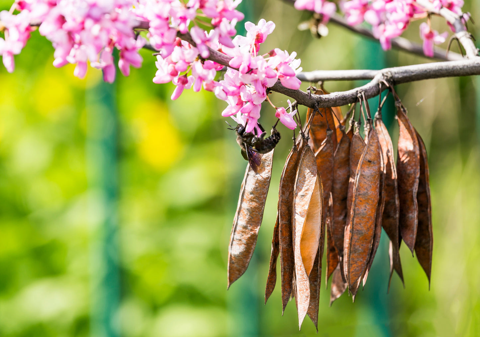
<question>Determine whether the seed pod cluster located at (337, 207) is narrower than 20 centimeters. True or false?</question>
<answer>true</answer>
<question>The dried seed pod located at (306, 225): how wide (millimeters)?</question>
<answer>~12 millimeters</answer>
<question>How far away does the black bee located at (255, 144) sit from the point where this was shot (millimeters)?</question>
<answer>~292 millimeters</answer>
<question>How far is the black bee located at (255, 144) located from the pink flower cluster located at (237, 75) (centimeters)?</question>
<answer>~4.4 centimeters</answer>
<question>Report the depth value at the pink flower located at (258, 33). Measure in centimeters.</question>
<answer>~27.2 centimeters</answer>
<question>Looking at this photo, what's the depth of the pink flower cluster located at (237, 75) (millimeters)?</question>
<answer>~262 millimeters</answer>
